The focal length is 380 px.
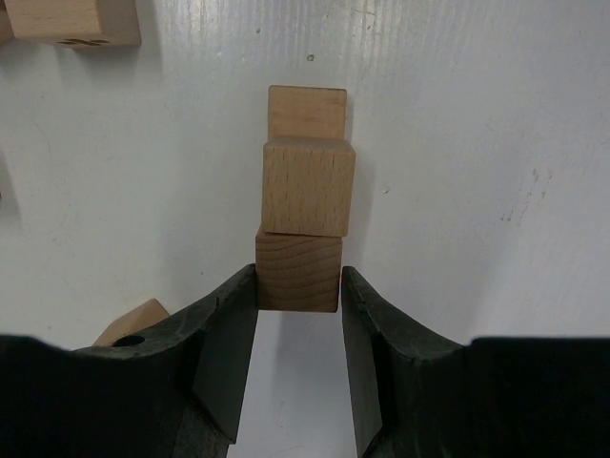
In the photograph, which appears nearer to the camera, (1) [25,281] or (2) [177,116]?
(2) [177,116]

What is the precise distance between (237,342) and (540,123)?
150 millimetres

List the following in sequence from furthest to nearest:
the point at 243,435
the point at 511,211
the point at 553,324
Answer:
the point at 243,435 > the point at 553,324 > the point at 511,211

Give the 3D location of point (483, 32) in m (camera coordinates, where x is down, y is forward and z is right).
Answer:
(-0.076, 0.146, 0.067)

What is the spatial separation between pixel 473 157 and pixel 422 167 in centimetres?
2.2

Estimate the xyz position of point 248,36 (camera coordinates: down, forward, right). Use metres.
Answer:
(-0.075, 0.147, -0.025)

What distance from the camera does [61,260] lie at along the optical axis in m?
0.181

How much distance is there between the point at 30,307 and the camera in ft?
0.626

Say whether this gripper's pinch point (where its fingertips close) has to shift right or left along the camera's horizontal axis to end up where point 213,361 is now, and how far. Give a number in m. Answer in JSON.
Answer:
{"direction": "left", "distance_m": 0.017}

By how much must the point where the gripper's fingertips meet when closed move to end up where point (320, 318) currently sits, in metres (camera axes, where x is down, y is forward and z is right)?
(0.028, 0.042, 0.009)

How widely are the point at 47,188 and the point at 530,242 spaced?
0.226m

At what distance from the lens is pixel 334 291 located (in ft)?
0.446

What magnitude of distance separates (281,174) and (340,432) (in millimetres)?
170

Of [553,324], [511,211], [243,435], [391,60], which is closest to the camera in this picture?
[391,60]

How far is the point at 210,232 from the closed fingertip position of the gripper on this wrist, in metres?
0.053

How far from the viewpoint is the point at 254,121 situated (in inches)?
6.23

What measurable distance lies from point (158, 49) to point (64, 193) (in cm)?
7.9

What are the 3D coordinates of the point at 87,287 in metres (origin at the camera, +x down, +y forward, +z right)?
(0.030, 0.186, -0.113)

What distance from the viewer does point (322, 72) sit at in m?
0.151

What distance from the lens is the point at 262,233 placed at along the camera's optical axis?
0.130 metres

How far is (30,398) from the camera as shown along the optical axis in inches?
1.39

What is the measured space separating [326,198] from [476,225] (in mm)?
87

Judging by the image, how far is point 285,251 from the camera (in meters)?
0.131

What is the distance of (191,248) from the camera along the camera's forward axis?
178mm

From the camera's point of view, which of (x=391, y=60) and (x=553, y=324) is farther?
(x=553, y=324)

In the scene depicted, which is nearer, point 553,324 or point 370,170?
point 370,170

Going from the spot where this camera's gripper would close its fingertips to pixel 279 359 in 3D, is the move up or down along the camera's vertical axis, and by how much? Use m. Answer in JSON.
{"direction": "down", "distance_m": 0.052}
